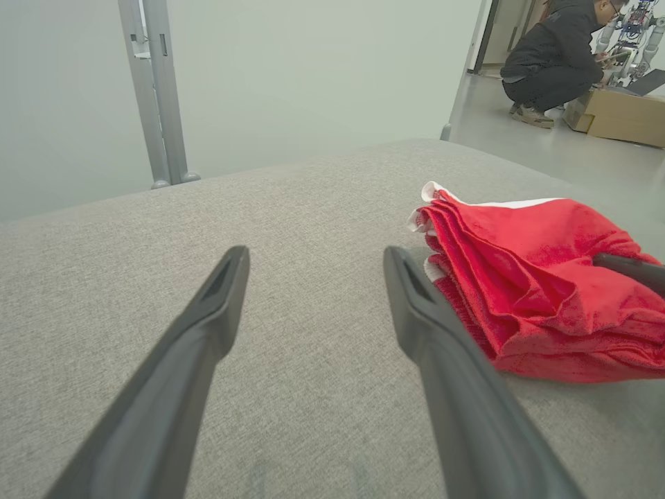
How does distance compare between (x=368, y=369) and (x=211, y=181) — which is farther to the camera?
(x=211, y=181)

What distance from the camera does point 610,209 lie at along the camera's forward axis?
462mm

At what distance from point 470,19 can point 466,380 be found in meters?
1.305

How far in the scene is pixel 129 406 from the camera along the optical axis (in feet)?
0.183

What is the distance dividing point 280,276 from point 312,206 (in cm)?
12.2

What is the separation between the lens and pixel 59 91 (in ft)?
1.599

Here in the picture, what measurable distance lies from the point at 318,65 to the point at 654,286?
0.763m

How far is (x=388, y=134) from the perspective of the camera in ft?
3.543

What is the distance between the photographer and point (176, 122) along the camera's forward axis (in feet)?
2.097

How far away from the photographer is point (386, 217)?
359 millimetres

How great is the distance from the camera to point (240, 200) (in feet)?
1.194

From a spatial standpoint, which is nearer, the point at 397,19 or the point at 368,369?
the point at 368,369

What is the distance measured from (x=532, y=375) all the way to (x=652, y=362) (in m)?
0.065

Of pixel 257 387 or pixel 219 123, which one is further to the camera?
pixel 219 123

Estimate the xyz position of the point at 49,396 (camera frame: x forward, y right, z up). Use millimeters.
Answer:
(166, -151, -79)

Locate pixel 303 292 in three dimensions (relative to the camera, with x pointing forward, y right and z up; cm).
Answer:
(25.3, -2.2, -3.2)

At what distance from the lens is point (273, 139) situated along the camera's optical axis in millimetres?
808
